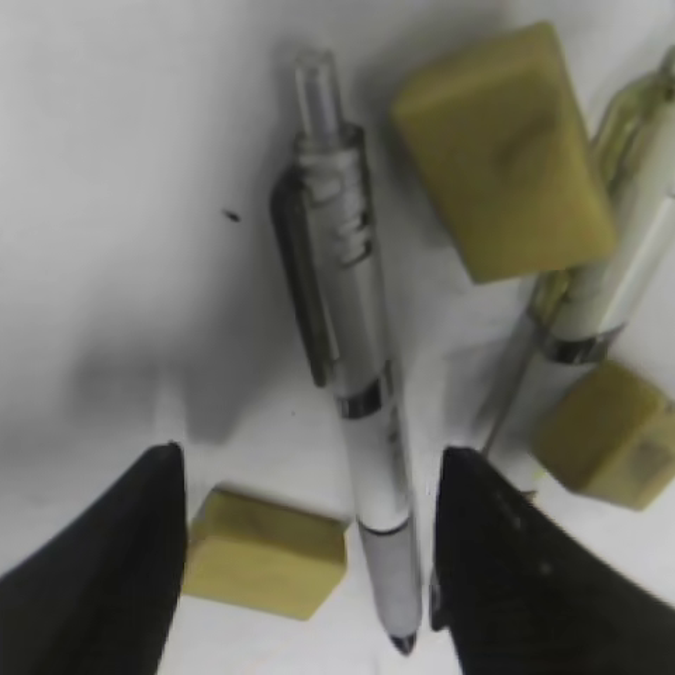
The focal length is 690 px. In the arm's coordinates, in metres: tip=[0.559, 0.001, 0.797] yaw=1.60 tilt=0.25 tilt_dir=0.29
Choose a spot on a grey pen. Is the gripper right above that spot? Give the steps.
Grey pen: at (360, 380)
Spot straight below the gripper: (302, 417)
Offset right in the image ≈ 0.009 m
Offset up in the image ≈ 0.017 m
Image right, in the arm's axes = (cos(yaw), sin(yaw)) = (cos(1.60), sin(1.60)) = (-0.029, 1.000)
Image up, in the arm's axes = (-sin(yaw), cos(yaw)) = (-1.000, -0.029)
Move = offset right · image right + offset up · image up = 0.009 · (-0.029, 1.000) + 0.017 · (-1.000, -0.029) = (-0.017, 0.009) m
Target = tip + move = (0.559, 0.001) + (-0.017, 0.009) = (0.542, 0.010) m
Distance to move = √((-0.017)² + 0.009²) = 0.019 m
Lined up (within 0.02 m)? 0.019 < 0.02, so yes
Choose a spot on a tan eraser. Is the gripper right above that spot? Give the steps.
Tan eraser: at (263, 551)
Spot straight below the gripper: (302, 417)
Offset right in the image ≈ -0.009 m
Offset up in the image ≈ -0.029 m
Image right, in the arm's axes = (cos(yaw), sin(yaw)) = (cos(1.60), sin(1.60)) = (-0.029, 1.000)
Image up, in the arm's axes = (-sin(yaw), cos(yaw)) = (-1.000, -0.029)
Move = offset right · image right + offset up · image up = -0.009 · (-0.029, 1.000) + (-0.029) · (-1.000, -0.029) = (0.029, -0.008) m
Target = tip + move = (0.559, 0.001) + (0.029, -0.008) = (0.588, -0.007) m
Distance to move = √(0.029² + (-0.008)²) = 0.030 m
Lined up (within 0.02 m)? 0.030 ≥ 0.02, so no
